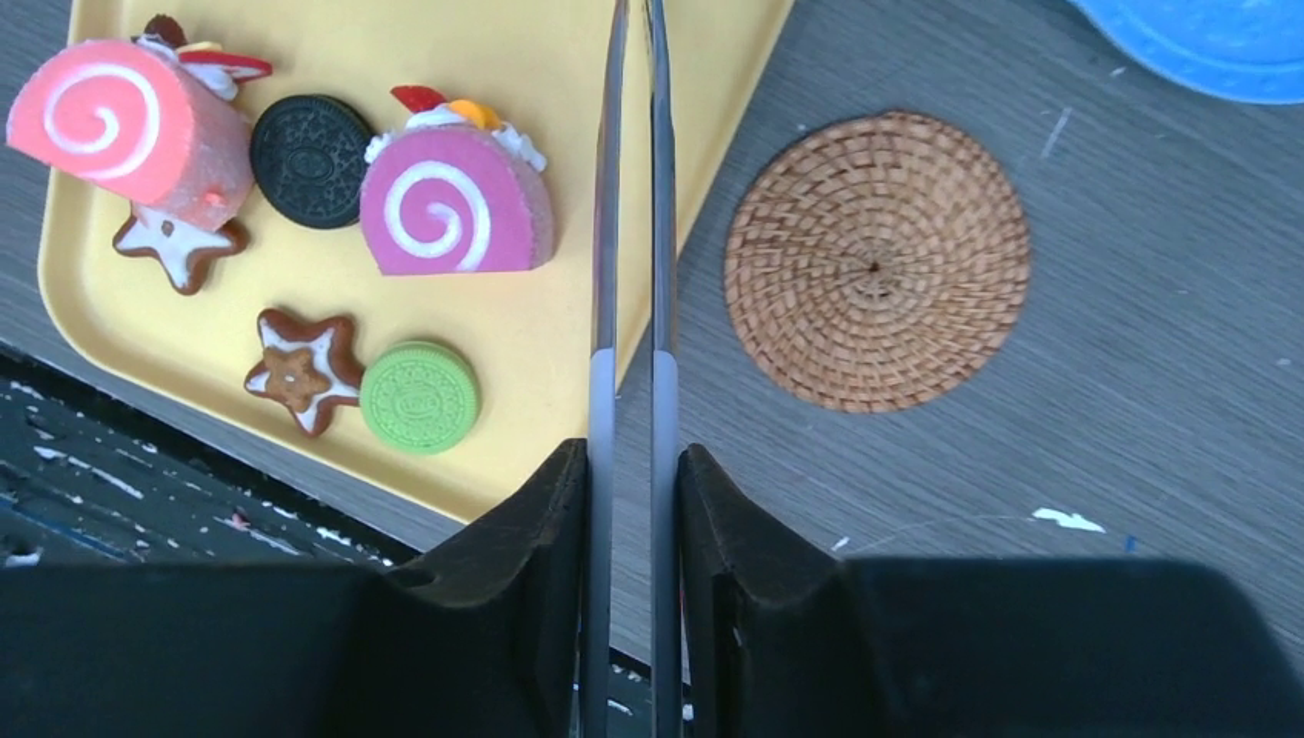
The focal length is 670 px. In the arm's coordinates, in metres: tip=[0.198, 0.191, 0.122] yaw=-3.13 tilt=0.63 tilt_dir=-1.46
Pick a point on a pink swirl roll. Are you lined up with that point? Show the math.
Pink swirl roll: pixel (116, 116)
Going straight down, the gripper lands at: (657, 353)
Error right in the picture ≈ -0.166 m
Error up in the picture ≈ 0.083 m
Picture right, in the arm's axes = (cos(yaw), sin(yaw)) = (cos(-3.13), sin(-3.13)) = (-1.000, -0.012)
Picture up, in the arm's axes = (-sin(yaw), cos(yaw)) = (0.012, -1.000)
Move = error right × picture right + error up × picture up = -0.166 × (-1.000, -0.012) + 0.083 × (0.012, -1.000) = (0.167, -0.081) m
Goal = tip + move = (0.198, 0.191) + (0.167, -0.081) = (0.365, 0.110) m
Length of the move = √(0.167² + (-0.081)²) = 0.186 m
Lined up (within 0.02 m)? 0.186 ≥ 0.02, so no
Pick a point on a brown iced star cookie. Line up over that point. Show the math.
Brown iced star cookie: pixel (305, 375)
Going straight down, the gripper lands at: (657, 353)
Error right in the picture ≈ -0.131 m
Error up in the picture ≈ -0.005 m
Picture right, in the arm's axes = (cos(yaw), sin(yaw)) = (cos(-3.13), sin(-3.13)) = (-1.000, -0.012)
Picture up, in the arm's axes = (-sin(yaw), cos(yaw)) = (0.012, -1.000)
Move = error right × picture right + error up × picture up = -0.131 × (-1.000, -0.012) + (-0.005) × (0.012, -1.000) = (0.131, 0.007) m
Goal = tip + move = (0.198, 0.191) + (0.131, 0.007) = (0.329, 0.198) m
Length of the move = √(0.131² + 0.007²) = 0.131 m
Lined up already (within 0.02 m)? 0.131 ≥ 0.02, so no
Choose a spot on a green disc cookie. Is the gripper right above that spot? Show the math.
Green disc cookie: pixel (419, 400)
Going straight down, the gripper lands at: (657, 353)
Error right in the picture ≈ -0.090 m
Error up in the picture ≈ -0.017 m
Picture right, in the arm's axes = (cos(yaw), sin(yaw)) = (cos(-3.13), sin(-3.13)) = (-1.000, -0.012)
Picture up, in the arm's axes = (-sin(yaw), cos(yaw)) = (0.012, -1.000)
Move = error right × picture right + error up × picture up = -0.090 × (-1.000, -0.012) + (-0.017) × (0.012, -1.000) = (0.090, 0.018) m
Goal = tip + move = (0.198, 0.191) + (0.090, 0.018) = (0.288, 0.209) m
Length of the move = √(0.090² + 0.018²) = 0.092 m
Lined up (within 0.02 m)? 0.092 ≥ 0.02, so no
